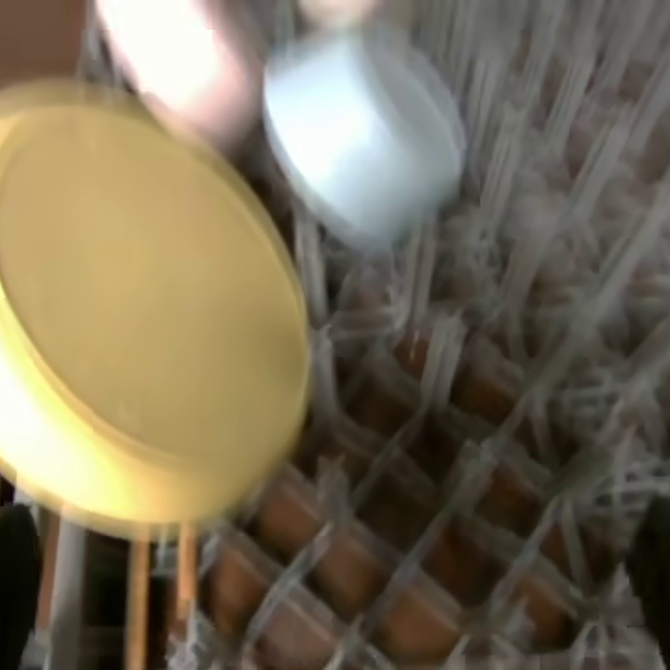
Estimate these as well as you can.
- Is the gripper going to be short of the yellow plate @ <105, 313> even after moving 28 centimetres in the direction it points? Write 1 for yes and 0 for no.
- 0
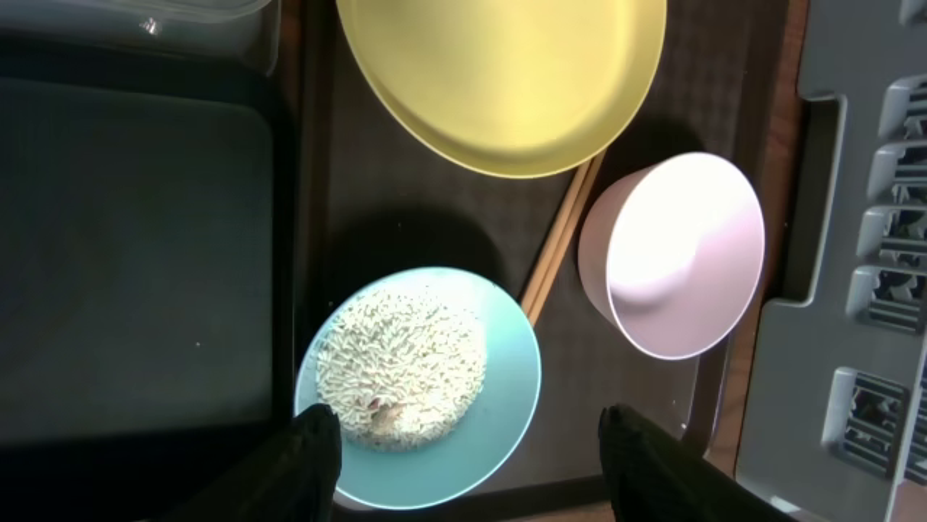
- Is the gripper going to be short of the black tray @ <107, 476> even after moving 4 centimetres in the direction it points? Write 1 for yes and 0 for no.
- 1
